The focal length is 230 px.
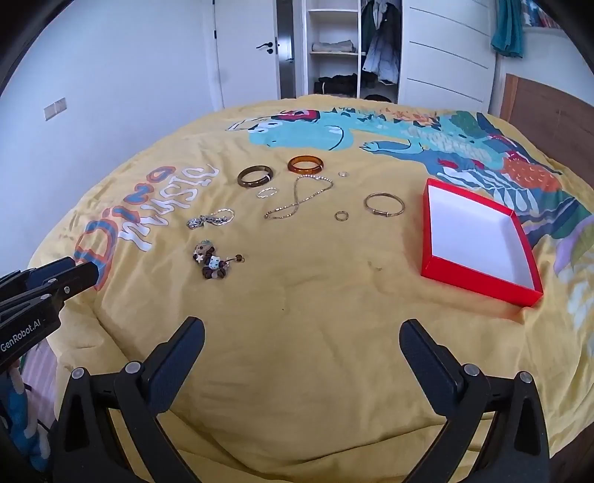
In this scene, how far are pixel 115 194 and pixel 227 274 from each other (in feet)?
1.656

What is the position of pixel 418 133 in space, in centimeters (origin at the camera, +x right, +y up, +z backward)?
(41.3, 42.6, -65.4)

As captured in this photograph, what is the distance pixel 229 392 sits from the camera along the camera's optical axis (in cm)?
17.0

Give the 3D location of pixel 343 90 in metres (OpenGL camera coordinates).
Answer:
(0.316, 1.238, -1.396)

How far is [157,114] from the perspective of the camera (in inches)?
54.86

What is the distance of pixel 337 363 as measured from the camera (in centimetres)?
19.2

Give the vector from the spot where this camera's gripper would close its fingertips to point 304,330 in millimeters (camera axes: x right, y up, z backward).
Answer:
(2, -41, -90)

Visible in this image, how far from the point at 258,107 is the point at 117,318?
117.6 centimetres

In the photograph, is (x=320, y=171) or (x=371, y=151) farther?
(x=371, y=151)

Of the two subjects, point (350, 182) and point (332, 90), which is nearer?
point (350, 182)

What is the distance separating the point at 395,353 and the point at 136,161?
3.091 ft

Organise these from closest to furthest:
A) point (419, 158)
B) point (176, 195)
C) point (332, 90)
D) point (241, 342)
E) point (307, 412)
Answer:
point (307, 412)
point (241, 342)
point (176, 195)
point (419, 158)
point (332, 90)

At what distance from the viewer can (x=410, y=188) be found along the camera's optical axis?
40.1 centimetres

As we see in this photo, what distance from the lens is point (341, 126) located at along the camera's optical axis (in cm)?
68.9

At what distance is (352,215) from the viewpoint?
35.3 cm

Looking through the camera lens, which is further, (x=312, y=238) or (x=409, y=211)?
(x=409, y=211)

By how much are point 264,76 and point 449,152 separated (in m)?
1.766

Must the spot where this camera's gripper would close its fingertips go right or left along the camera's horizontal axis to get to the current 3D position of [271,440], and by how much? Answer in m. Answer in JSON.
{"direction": "left", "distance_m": 0.027}

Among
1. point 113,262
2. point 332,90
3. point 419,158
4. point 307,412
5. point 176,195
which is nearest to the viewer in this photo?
point 307,412

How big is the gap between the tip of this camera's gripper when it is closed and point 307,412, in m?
0.103

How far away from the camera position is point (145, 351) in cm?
18.9

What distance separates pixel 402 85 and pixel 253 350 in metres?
1.736

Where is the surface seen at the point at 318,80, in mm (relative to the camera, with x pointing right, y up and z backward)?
(132, 1394, -1459)

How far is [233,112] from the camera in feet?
3.208

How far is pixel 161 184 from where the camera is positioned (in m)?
0.448

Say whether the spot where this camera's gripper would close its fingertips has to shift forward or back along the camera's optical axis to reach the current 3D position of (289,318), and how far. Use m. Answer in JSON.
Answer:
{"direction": "forward", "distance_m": 0.101}

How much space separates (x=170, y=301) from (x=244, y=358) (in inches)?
4.69
